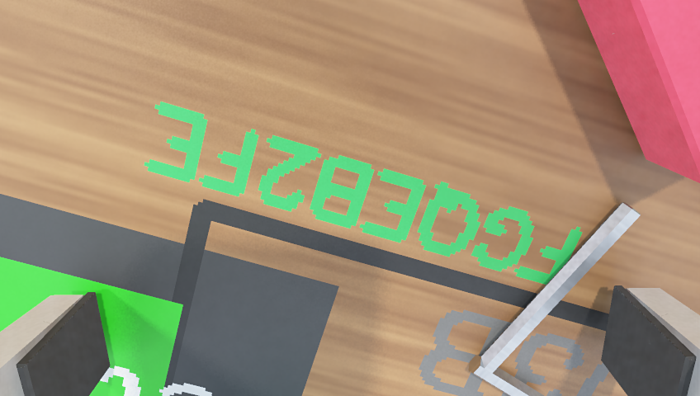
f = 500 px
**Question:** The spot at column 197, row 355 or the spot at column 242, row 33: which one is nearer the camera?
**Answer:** The spot at column 242, row 33

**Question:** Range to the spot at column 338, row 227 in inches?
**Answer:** 3.7 inches

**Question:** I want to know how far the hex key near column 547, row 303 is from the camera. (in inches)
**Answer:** 3.7 inches

